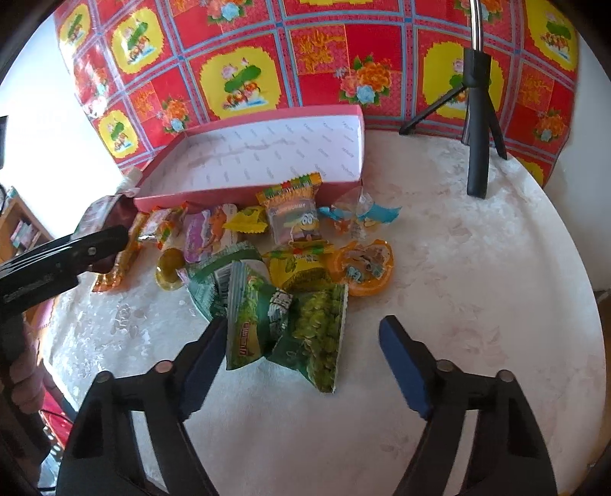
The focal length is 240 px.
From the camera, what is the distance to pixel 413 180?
0.200 metres

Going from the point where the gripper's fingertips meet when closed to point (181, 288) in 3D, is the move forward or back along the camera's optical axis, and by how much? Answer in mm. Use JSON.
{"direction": "forward", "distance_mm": 33}

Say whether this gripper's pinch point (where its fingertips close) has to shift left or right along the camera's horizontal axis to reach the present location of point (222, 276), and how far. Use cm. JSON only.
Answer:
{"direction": "left", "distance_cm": 4.9}

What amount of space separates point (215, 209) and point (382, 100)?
23.8 centimetres

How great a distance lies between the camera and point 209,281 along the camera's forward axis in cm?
12.3

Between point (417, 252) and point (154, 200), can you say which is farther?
point (154, 200)

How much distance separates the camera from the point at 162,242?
176mm

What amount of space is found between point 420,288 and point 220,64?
341mm

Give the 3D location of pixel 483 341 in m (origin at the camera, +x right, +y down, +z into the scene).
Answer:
(0.108, 0.053, 0.106)

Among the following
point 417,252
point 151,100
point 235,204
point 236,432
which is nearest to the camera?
point 236,432

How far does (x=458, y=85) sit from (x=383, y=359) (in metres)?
0.270

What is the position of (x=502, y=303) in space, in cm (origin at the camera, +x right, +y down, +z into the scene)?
(13.4, 3.3, 11.6)

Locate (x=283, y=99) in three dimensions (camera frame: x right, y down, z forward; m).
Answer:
(-0.032, -0.207, 0.259)

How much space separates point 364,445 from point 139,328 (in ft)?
0.586

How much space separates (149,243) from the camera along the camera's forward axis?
0.202 metres

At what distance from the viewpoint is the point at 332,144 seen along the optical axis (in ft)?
0.807

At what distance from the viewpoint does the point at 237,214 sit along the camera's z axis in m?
0.162

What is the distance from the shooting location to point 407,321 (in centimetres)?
12.6

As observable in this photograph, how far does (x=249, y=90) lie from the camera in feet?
0.826

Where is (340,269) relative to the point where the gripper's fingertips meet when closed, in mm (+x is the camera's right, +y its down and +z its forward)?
(18, -29, 3)

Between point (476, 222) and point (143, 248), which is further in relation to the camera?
point (143, 248)

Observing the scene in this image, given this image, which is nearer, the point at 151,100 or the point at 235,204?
the point at 235,204

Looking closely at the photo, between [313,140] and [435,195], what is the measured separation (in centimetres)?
15.7

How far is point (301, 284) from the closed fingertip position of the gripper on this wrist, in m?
0.020

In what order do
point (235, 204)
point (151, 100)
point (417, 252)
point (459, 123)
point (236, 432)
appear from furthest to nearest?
1. point (151, 100)
2. point (459, 123)
3. point (235, 204)
4. point (417, 252)
5. point (236, 432)

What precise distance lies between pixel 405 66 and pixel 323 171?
0.571 ft

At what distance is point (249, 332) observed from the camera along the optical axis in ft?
0.352
